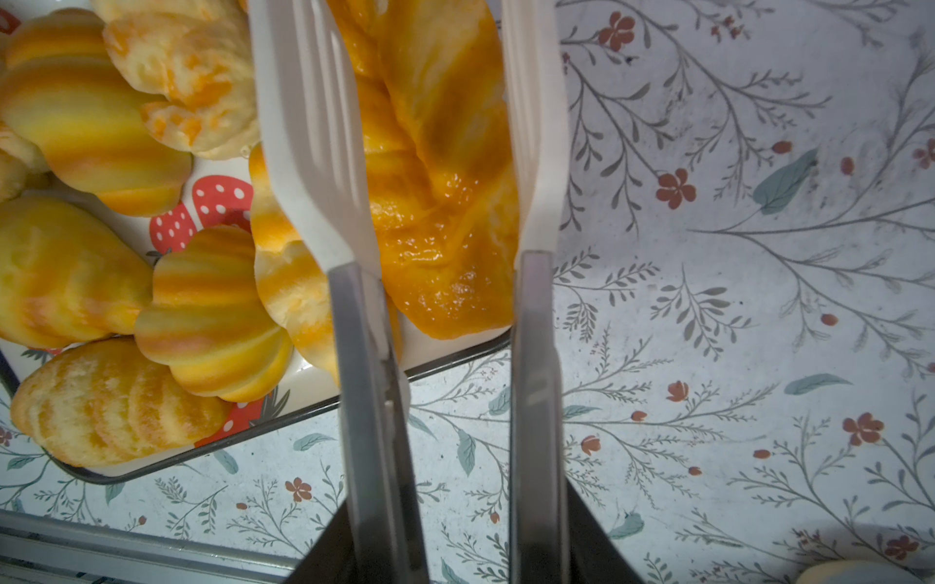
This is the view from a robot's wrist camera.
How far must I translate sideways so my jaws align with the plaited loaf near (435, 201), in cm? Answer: left: 1.1
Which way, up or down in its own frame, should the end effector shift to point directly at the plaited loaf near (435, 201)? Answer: up
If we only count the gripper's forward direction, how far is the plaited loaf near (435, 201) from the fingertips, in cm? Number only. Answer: 8.0
